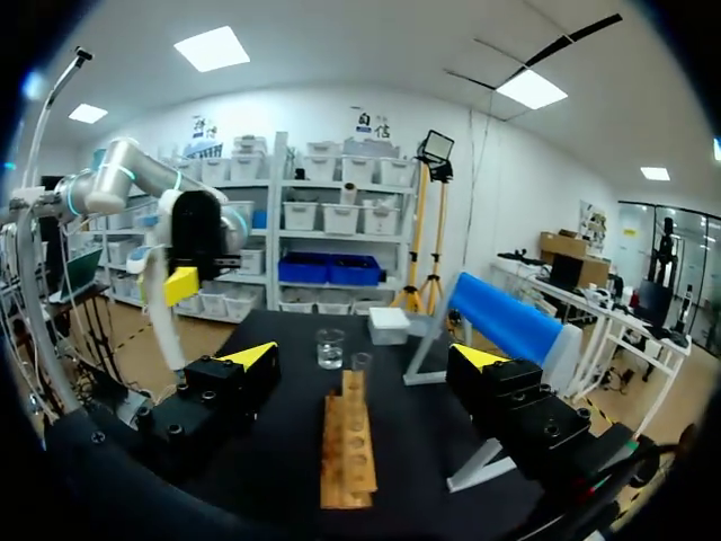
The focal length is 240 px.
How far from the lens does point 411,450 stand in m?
0.300

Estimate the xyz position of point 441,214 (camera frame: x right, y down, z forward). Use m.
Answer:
(0.689, -0.452, 2.067)

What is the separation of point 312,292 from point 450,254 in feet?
5.119

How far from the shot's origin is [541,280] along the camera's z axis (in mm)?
1662

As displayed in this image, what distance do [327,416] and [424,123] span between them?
2.769 meters

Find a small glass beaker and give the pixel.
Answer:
(329,348)

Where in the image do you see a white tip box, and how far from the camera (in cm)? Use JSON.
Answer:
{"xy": [389, 325], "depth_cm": 65.0}

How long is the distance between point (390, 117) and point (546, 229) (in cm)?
265.9

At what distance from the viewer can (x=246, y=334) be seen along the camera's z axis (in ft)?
2.050

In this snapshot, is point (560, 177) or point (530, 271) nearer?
point (530, 271)

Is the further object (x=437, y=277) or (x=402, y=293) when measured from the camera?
(x=437, y=277)

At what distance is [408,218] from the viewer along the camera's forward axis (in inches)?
89.71

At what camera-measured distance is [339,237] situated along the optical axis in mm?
1914

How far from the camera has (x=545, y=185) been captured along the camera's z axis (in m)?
2.578

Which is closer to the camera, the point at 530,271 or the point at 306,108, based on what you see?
the point at 530,271

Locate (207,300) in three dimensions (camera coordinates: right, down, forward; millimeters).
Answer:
(-1482, 340, 1862)

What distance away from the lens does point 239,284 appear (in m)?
2.188

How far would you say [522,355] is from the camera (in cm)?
22.4

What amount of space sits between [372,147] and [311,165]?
77.5cm
